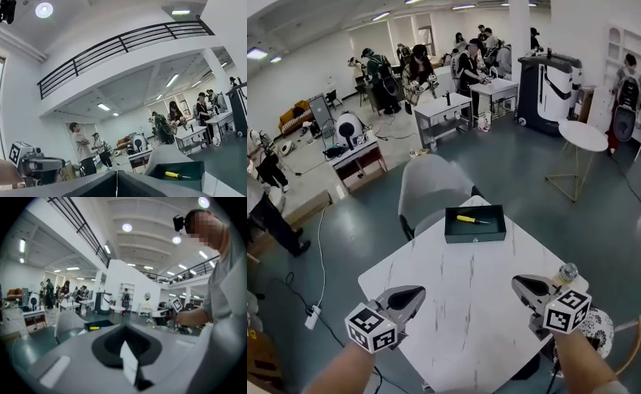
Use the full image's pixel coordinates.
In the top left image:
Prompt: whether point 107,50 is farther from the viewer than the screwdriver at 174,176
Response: yep

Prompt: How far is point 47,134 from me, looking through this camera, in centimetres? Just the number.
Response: 233.0

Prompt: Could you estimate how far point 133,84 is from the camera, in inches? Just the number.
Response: 144.2

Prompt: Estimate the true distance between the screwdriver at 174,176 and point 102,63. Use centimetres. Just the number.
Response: 278.4

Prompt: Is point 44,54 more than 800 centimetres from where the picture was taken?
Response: nope

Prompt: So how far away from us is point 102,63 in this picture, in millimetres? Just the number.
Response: 2640

